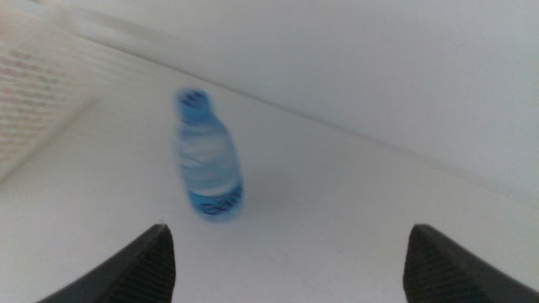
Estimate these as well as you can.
Does the ray from the fingers go within 1 in of the bottle at (197, 130)?
Answer:
No
If the hand keeps moving straight where it points, how far until the fingertips are level with the bottle at (197, 130)? (in inches) Leave out the unit.
Answer:
9.0
